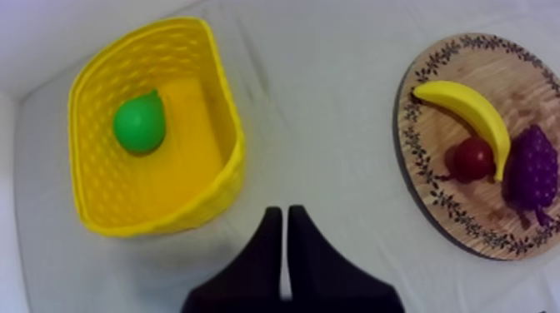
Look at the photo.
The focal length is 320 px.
Operator: distance from camera to the pear? Report lengths in metres.
Robot: about 0.362 m
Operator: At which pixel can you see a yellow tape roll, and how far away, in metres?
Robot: not in the image
